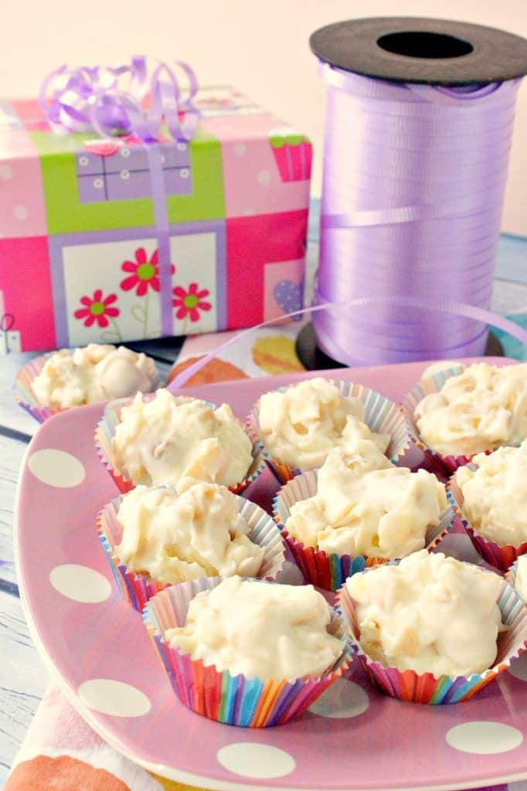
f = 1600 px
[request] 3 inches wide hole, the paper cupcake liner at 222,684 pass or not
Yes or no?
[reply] yes
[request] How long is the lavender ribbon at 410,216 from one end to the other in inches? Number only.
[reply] 4
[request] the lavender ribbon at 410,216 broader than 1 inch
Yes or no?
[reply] yes
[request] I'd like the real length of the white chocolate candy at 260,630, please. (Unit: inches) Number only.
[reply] 2
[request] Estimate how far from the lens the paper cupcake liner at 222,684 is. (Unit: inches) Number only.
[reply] 17
